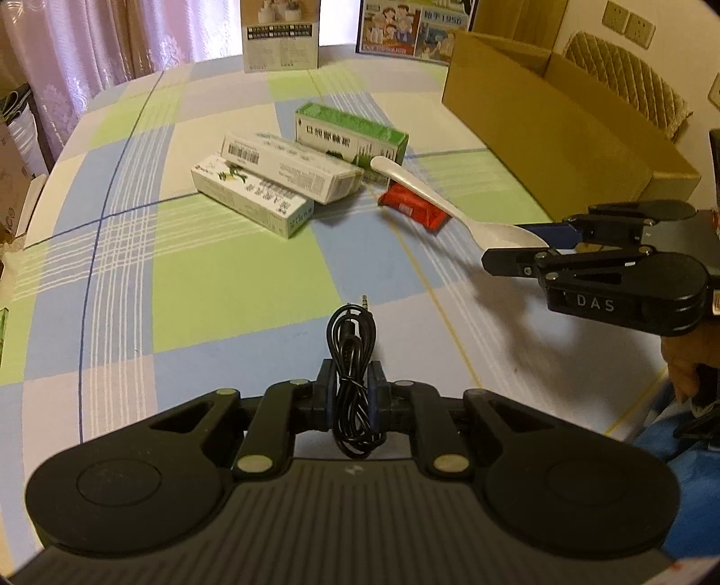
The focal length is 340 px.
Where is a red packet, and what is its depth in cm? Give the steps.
Location: (398, 198)
Opposite edges: (386, 192), (443, 222)
Span in pixels = sqrt((443 - 386)^2 + (222 - 192)^2) = 64 px
Actual span: about 6.0 cm
Depth = focal length * actual span / span in pixels = 340 * 6.0 / 64 = 31.9 cm
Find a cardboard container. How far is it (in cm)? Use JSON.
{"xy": [578, 147], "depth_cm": 25.5}
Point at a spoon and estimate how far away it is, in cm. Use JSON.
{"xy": [488, 234], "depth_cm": 21.3}
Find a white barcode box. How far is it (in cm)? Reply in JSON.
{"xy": [323, 177], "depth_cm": 25.6}
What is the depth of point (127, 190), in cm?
30.2
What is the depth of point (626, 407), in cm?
21.1
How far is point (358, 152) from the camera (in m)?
0.306
